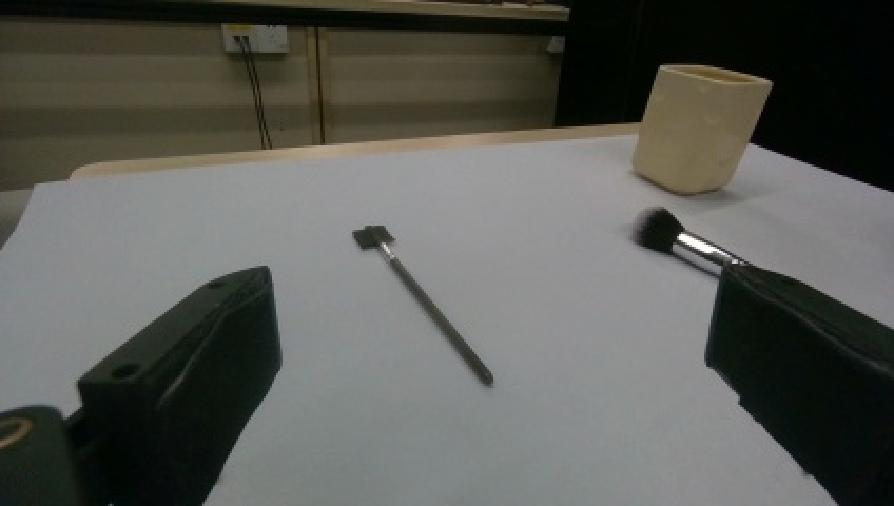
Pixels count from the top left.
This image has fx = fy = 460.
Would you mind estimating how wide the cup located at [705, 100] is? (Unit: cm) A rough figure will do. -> 10
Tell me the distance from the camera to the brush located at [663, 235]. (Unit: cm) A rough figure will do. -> 35
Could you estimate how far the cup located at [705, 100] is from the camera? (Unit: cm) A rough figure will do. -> 40
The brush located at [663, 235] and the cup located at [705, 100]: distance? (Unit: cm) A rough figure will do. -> 15
